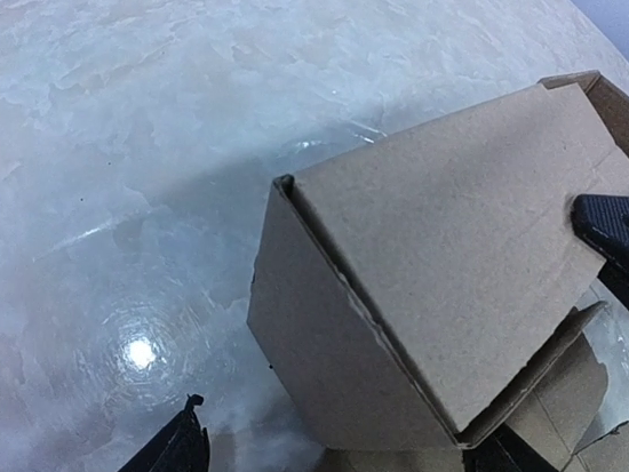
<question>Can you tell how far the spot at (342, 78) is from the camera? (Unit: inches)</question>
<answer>9.2 inches</answer>
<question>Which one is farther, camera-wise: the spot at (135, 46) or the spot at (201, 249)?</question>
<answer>the spot at (135, 46)</answer>
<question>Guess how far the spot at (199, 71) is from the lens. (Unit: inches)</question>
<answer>8.2 inches</answer>
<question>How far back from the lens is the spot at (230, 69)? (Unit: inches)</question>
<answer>8.5 inches</answer>
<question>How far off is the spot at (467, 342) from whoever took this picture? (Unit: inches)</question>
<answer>2.8 inches</answer>
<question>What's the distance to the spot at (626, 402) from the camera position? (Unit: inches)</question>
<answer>7.6 inches</answer>
